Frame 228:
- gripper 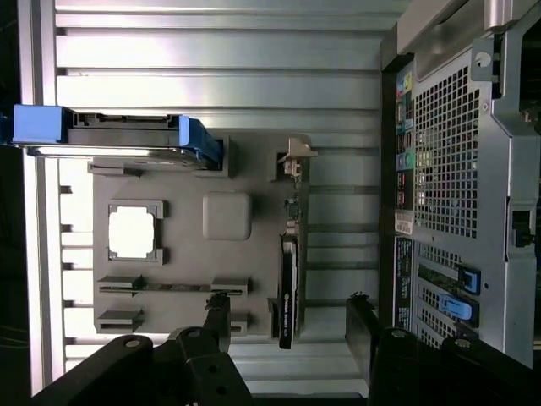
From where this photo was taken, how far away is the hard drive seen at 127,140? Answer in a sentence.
Its depth is about 186 millimeters.
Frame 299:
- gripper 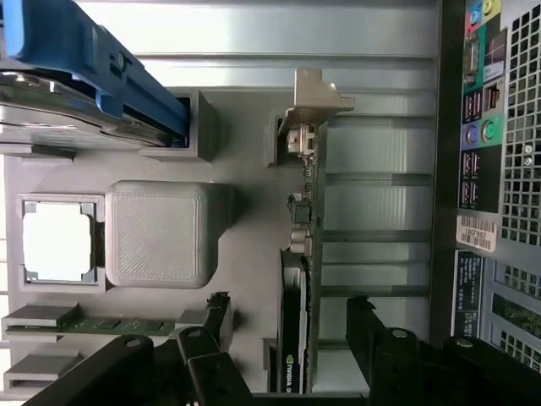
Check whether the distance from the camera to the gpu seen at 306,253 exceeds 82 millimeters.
Yes.
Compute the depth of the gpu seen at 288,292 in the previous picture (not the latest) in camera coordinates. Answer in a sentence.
The gpu seen at 288,292 in the previous picture (not the latest) sits about 266 millimeters away.
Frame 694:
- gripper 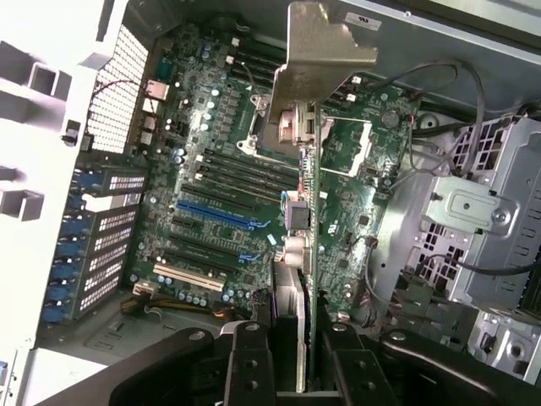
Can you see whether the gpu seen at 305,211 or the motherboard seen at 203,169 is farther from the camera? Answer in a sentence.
The motherboard lies farther out.
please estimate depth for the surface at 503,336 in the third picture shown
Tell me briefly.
Roughly 315 millimeters.
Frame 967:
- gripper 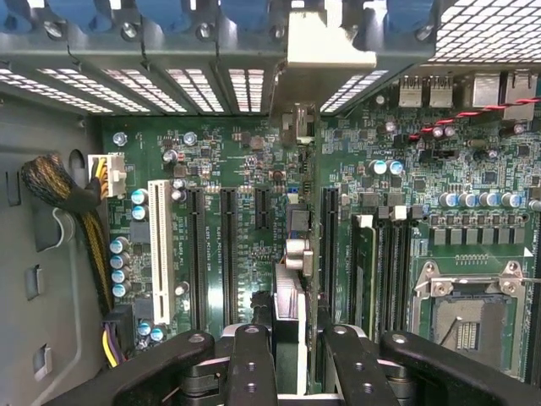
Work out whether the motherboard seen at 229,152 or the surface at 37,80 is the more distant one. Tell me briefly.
The motherboard seen at 229,152.
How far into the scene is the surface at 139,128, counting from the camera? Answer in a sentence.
That's 197 millimeters.
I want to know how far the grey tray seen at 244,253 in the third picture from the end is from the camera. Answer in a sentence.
It's 229 millimeters away.
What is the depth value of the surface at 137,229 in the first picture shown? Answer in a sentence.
The camera is 321 millimeters from the surface at 137,229 in the first picture shown.
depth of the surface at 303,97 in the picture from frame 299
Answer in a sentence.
That's 104 millimeters.
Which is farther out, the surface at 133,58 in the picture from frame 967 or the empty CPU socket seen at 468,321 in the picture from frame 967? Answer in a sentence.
The empty CPU socket seen at 468,321 in the picture from frame 967 is more distant.
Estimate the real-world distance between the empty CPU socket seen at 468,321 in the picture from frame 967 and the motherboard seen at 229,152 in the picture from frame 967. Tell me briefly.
Best guess: 190 millimeters.
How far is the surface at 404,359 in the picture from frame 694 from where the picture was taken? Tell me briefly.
About 95 millimeters.
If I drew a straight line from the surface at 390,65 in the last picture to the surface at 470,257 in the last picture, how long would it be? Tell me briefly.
About 163 millimeters apart.
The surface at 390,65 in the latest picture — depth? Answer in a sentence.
The surface at 390,65 in the latest picture sits about 103 millimeters away.
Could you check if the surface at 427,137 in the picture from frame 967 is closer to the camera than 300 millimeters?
Yes.
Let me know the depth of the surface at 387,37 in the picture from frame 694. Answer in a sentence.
I'd say 293 millimeters.
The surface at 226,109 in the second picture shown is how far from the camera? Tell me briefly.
Maybe 223 millimeters.
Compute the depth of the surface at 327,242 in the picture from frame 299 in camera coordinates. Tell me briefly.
Close to 233 millimeters.
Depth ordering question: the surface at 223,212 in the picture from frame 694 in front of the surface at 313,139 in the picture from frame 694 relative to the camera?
No.
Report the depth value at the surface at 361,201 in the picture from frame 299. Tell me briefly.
230 millimeters from the camera.
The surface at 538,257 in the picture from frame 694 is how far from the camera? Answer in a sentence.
It's roughly 330 millimeters from the lens.
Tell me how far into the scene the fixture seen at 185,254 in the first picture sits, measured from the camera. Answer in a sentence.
That's 338 millimeters.
